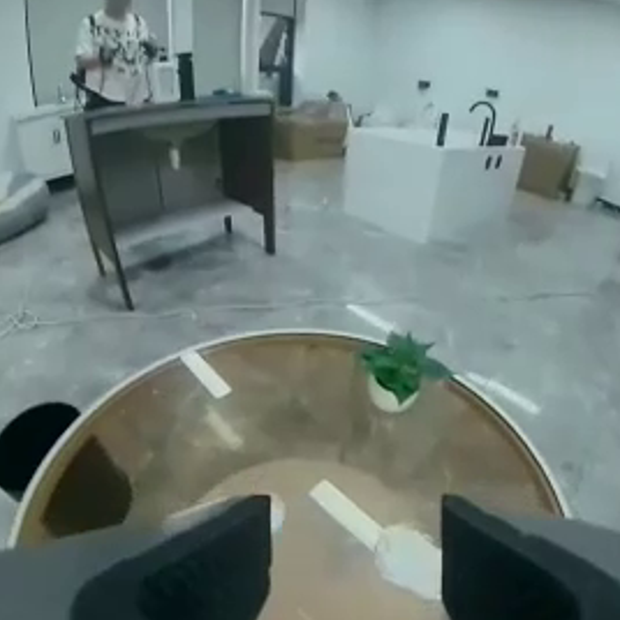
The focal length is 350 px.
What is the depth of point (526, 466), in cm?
37.7
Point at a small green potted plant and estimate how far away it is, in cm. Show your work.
Position in the image: (399, 366)
Edges: (370, 389), (426, 352)
Size in the image = sqrt((426 - 370)**2 + (389 - 352)**2) = 67 px
Physical size ~ 7.7 cm
Depth = focal length * physical size / size in the image = 350 * 7.7 / 67 = 40.2 cm
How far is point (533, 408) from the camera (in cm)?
101.0
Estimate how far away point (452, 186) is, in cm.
186.4
